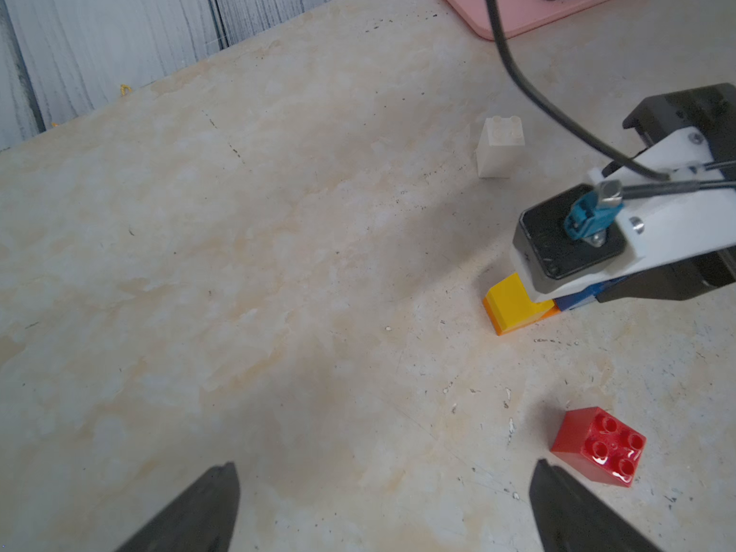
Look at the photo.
Find which of the white brick near (x=499, y=147) and pixel (x=621, y=359) lies farther from the camera. the white brick near (x=499, y=147)
Compare the depth of the red brick near (x=600, y=444) and pixel (x=613, y=261); which is closer to the camera? pixel (x=613, y=261)
Find the distance between pixel (x=456, y=387) and the camera. No need to be exact. 0.24 metres
How much farther than pixel (x=321, y=500) is pixel (x=239, y=125) from the camera? No need to be exact. 0.14 metres
